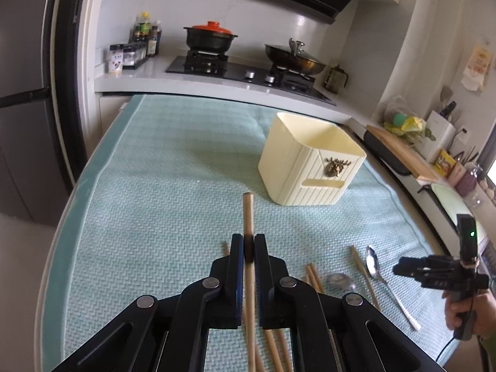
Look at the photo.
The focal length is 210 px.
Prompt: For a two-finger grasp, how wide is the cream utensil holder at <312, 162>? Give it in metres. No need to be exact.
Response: Approx. 0.18 m

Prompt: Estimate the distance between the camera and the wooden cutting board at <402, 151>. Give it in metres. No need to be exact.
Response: Approx. 0.64 m

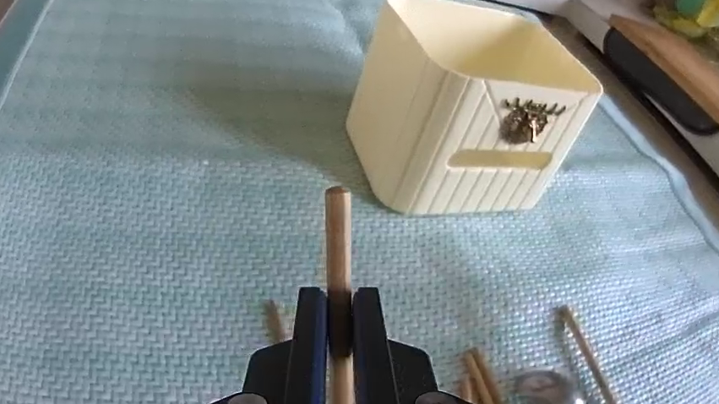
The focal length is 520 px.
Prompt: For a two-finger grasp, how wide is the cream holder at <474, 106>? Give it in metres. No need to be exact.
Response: Approx. 0.18 m

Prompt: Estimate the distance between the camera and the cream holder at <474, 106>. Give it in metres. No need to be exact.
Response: Approx. 0.33 m

